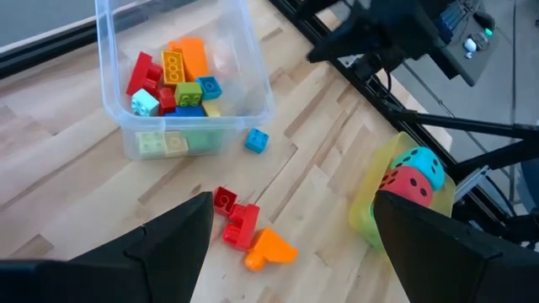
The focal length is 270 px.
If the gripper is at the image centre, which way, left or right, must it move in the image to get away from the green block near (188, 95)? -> right
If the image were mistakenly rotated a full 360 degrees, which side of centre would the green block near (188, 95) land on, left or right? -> left
